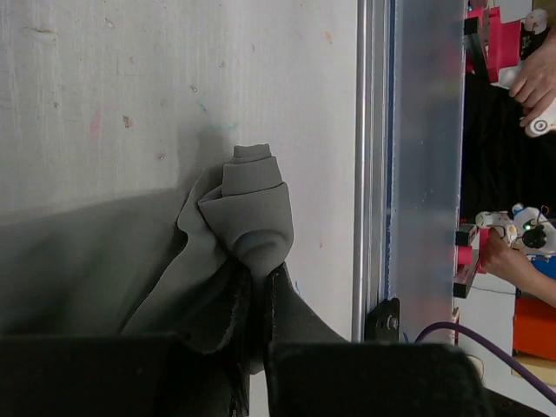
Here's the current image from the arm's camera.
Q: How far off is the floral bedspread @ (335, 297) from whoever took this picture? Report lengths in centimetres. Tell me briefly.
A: I can't tell, because I don't see any floral bedspread.
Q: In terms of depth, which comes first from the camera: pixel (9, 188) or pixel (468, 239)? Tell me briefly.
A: Between pixel (468, 239) and pixel (9, 188), the nearer to the camera turns out to be pixel (9, 188).
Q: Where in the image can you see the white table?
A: (130, 87)
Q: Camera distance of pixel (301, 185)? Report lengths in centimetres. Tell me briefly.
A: Pixel (301, 185) lies at roughly 19.5 cm from the camera.
